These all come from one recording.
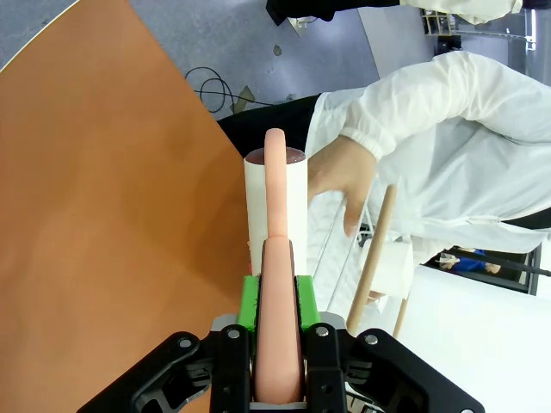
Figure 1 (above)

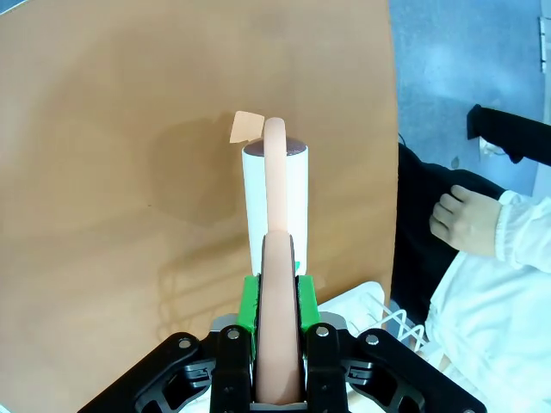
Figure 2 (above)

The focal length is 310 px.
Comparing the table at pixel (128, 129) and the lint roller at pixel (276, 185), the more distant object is the table.
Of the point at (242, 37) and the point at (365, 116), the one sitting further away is the point at (365, 116).
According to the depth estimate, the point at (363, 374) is 9.5 cm from the camera.
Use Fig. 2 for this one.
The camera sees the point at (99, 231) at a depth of 22.9 cm.
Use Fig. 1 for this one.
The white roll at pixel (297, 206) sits 18.2 cm from the camera.
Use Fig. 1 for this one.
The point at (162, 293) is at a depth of 46.6 cm.
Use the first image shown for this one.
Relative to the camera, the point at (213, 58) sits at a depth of 137.2 cm.
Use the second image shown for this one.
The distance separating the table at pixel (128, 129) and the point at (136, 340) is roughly 21.4 cm.
